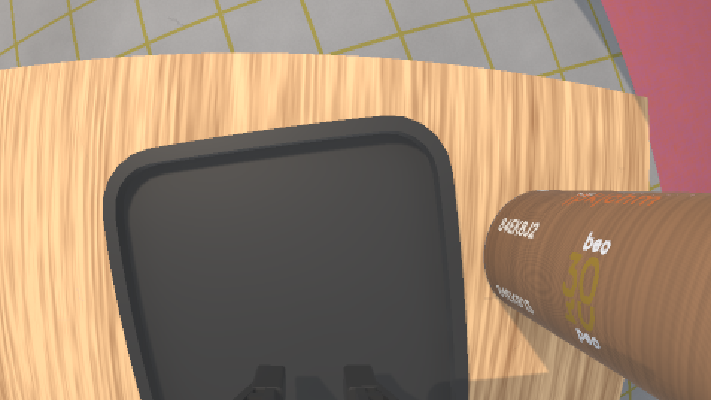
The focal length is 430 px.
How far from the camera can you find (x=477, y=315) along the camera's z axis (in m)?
0.177

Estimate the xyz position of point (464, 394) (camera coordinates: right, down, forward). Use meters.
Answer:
(0.047, 0.081, 0.166)

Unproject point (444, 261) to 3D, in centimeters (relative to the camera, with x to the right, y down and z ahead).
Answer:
(3.5, 2.4, 16.8)

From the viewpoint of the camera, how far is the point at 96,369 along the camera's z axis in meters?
0.163

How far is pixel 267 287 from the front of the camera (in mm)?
166

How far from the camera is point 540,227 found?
0.133 meters

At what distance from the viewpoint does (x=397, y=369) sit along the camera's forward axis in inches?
6.74

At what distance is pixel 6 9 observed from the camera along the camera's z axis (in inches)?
6.05

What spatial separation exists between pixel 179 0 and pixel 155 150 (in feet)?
0.222

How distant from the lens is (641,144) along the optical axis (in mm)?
183

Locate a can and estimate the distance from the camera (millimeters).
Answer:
(672,297), 68 millimeters

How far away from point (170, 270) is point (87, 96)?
8.5 cm

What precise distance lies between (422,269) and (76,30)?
186 millimetres

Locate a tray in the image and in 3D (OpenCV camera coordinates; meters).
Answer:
(292, 279), at (-0.024, 0.031, 0.167)

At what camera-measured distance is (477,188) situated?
17.5cm
